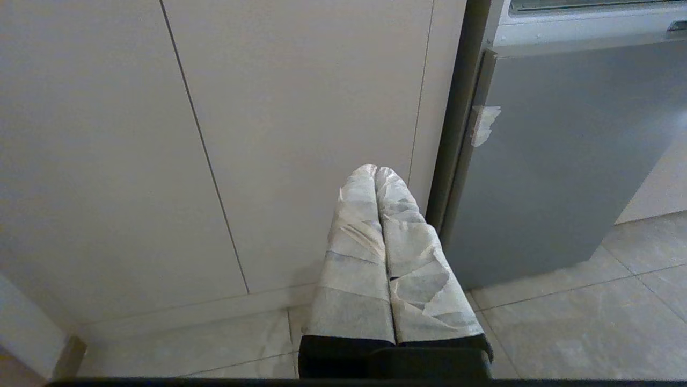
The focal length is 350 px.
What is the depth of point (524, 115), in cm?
72.9
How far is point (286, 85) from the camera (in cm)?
65.8
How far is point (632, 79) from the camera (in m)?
0.74
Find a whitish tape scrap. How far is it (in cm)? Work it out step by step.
Pixel: (487, 112)
Edge pixels: (484, 141), (487, 106)
Apparent span = sqrt((487 - 484)^2 + (141 - 106)^2) = 35 px
True span: about 7.5 cm
Depth = focal length * true span / apparent span = 350 * 7.5 / 35 = 75.0 cm
